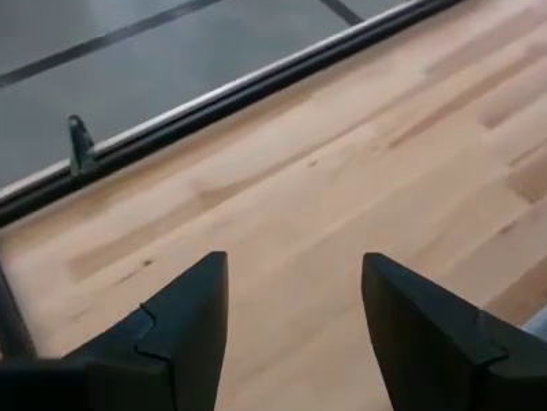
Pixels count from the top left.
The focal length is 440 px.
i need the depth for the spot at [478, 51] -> 582 millimetres
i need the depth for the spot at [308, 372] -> 366 millimetres
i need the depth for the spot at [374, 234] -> 434 millimetres
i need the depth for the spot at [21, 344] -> 359 millimetres
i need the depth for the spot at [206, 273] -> 90 millimetres
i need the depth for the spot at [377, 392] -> 360 millimetres
